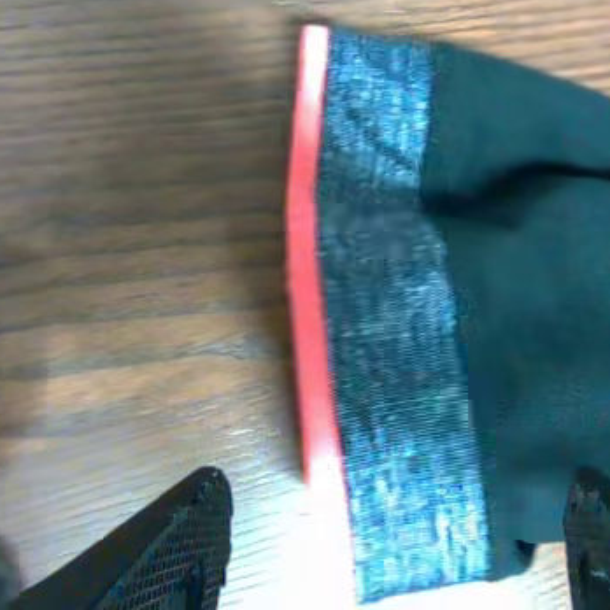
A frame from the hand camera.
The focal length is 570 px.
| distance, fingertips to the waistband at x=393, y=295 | 10 cm |
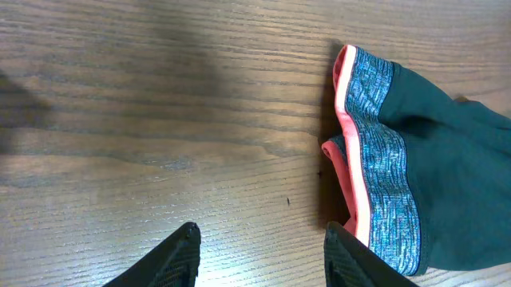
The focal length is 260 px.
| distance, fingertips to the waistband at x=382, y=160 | 14 cm |
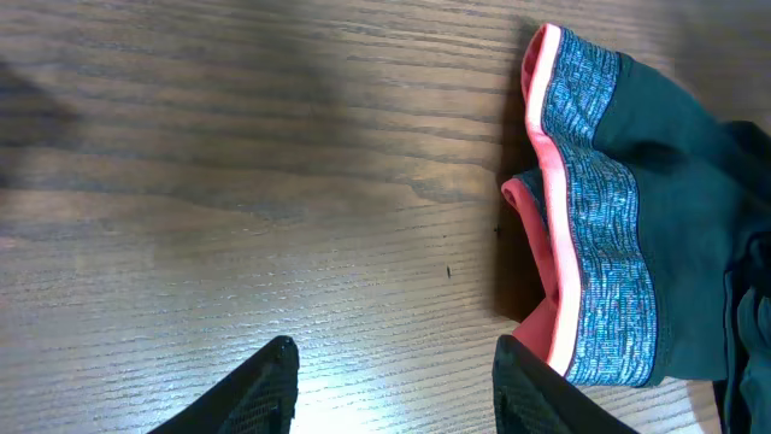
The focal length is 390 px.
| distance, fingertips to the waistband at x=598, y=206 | 13 cm |
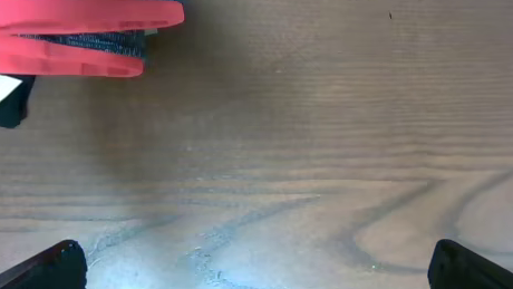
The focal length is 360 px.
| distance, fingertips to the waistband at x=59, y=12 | 12 cm |
